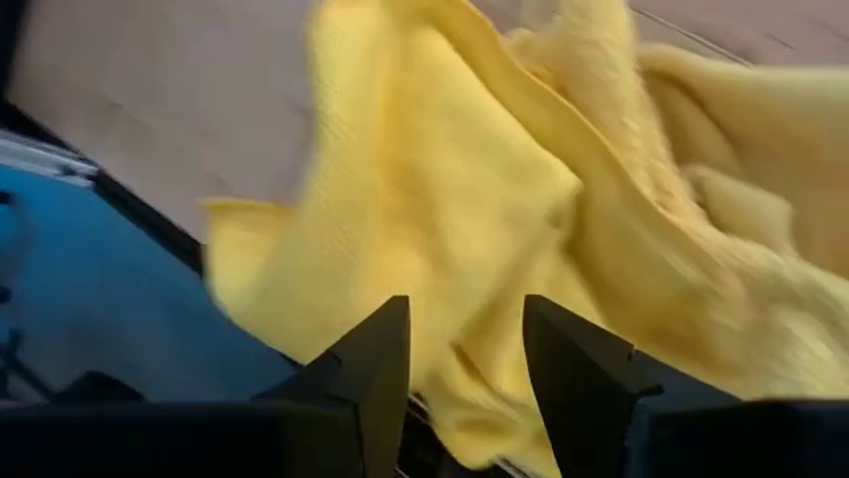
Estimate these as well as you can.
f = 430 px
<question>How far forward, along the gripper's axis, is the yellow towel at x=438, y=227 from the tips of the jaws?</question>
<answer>roughly 2.1 inches</answer>
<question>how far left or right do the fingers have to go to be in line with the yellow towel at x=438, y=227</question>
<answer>0.3 inches to the left</answer>
